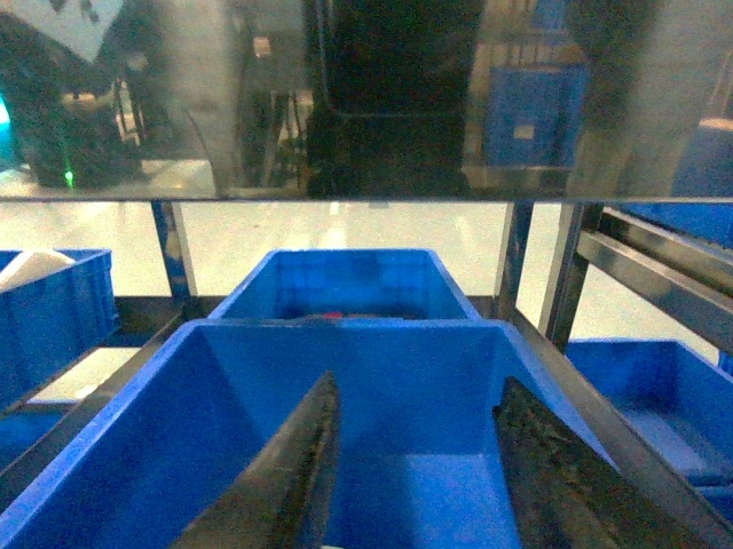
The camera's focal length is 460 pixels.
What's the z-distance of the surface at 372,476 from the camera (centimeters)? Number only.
51.0
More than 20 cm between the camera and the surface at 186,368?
yep
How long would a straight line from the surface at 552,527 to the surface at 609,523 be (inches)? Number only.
0.6
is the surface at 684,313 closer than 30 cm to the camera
nope
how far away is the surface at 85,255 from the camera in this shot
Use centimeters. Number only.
88.8
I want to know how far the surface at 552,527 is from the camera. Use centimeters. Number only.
7.4
